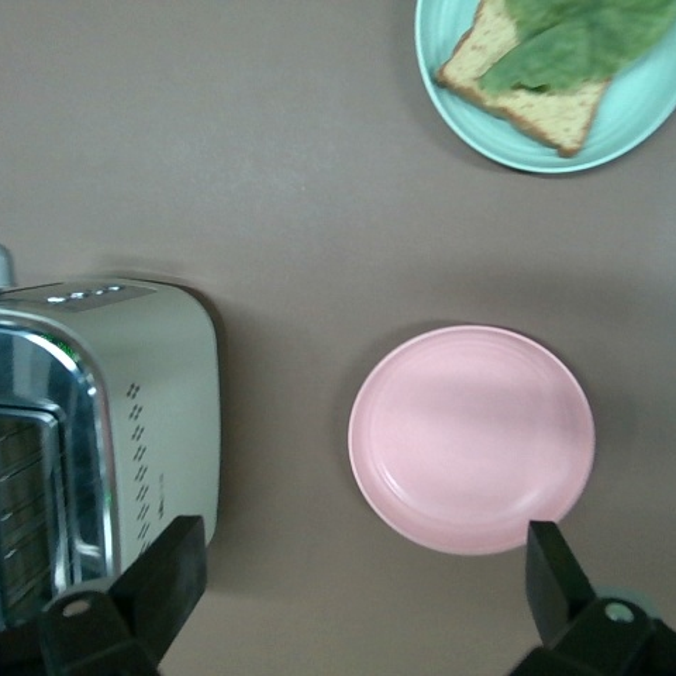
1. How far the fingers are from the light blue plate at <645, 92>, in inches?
15.2 inches.
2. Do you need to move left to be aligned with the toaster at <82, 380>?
Yes.
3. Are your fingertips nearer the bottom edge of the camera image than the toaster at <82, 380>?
Yes.
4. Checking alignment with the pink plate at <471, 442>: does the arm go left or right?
Right.
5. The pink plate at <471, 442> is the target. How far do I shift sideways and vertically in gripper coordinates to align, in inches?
Right by 2.7 inches; down by 1.9 inches.
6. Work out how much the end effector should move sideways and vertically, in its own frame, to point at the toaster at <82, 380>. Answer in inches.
Left by 6.3 inches; up by 1.2 inches.
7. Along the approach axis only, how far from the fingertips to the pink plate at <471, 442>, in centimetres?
29.9 centimetres.
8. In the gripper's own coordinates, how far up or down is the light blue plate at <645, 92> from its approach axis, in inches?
Up by 8.8 inches.
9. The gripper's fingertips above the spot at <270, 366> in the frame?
No.
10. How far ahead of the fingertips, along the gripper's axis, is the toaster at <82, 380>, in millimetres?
128 millimetres.
